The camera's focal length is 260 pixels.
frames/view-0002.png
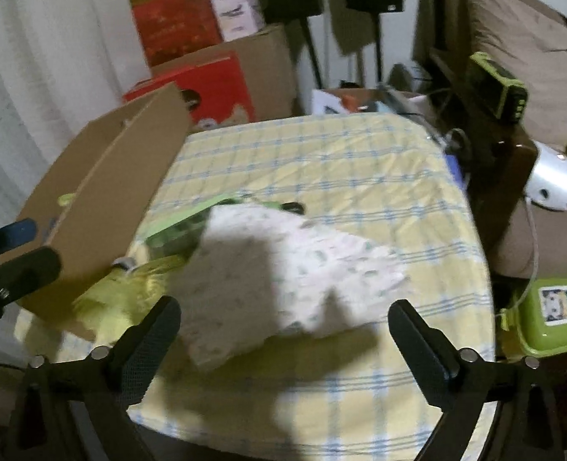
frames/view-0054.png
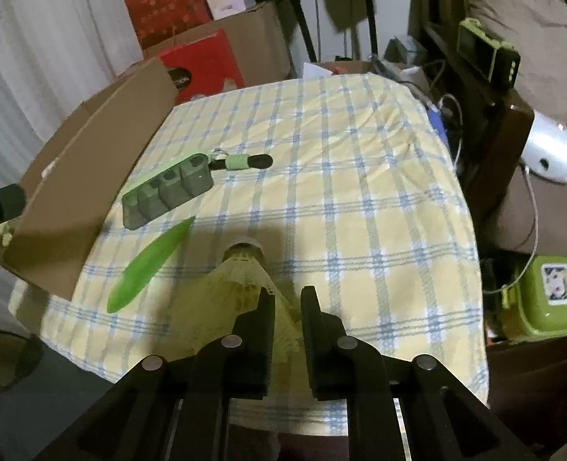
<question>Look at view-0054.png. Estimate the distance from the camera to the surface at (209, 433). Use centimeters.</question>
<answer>It's 4.3 centimetres away.</answer>
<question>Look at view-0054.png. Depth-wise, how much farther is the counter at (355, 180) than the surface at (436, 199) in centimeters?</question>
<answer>Depth difference is 3.0 centimetres.</answer>
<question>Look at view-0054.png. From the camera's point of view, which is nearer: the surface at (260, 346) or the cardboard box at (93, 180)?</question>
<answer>The surface at (260, 346) is closer to the camera.</answer>
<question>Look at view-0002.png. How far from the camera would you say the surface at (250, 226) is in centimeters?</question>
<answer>It's about 20.6 centimetres away.</answer>
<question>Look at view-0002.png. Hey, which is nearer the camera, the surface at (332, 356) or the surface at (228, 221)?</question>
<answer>That's the surface at (332, 356).</answer>
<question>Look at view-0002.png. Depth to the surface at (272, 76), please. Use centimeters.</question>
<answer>The surface at (272, 76) sits about 59.9 centimetres away.</answer>
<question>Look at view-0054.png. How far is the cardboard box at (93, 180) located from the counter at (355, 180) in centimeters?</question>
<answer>Roughly 27.3 centimetres.</answer>
